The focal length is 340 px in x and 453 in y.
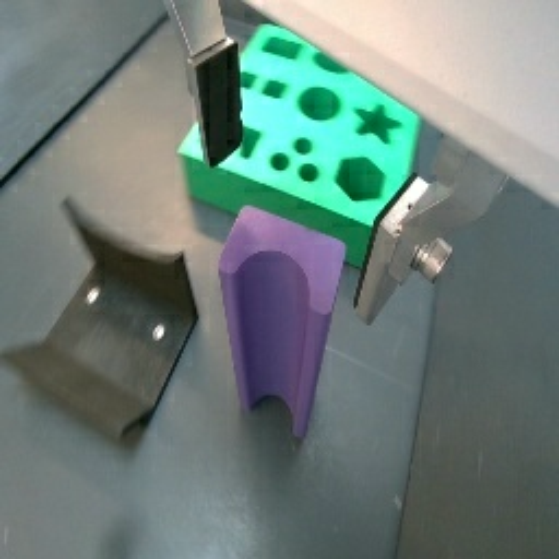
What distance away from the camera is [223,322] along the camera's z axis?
1.074 feet

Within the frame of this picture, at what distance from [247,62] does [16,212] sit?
30.7 cm

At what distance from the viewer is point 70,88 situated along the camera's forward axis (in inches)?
18.35

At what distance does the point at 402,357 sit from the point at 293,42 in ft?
1.126

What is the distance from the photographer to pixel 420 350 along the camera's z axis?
0.315m

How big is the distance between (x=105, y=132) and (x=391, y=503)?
18.14 inches

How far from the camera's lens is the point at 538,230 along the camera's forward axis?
0.936 ft

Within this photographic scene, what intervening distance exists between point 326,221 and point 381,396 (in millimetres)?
132

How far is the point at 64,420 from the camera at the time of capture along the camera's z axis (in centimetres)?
28.5

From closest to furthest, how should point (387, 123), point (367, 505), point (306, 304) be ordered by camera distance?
point (306, 304)
point (367, 505)
point (387, 123)

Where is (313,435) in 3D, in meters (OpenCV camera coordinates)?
(0.033, 0.097, 0.281)

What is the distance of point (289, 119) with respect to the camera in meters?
0.384

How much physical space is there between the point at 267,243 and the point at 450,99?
0.115 m

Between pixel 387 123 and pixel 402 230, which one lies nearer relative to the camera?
pixel 402 230

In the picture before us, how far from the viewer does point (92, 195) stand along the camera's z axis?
40.0cm

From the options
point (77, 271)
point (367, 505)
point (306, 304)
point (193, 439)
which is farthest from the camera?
point (77, 271)

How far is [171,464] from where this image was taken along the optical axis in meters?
0.271

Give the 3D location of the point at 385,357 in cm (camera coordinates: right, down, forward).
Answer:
(10.3, 5.4, 31.3)

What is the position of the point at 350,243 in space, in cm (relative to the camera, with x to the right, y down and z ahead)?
(7.7, -2.7, 33.9)

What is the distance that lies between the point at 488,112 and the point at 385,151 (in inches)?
12.43

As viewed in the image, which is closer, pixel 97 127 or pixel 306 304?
pixel 306 304

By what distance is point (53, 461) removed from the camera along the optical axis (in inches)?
10.65

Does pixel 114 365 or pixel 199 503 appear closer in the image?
pixel 199 503
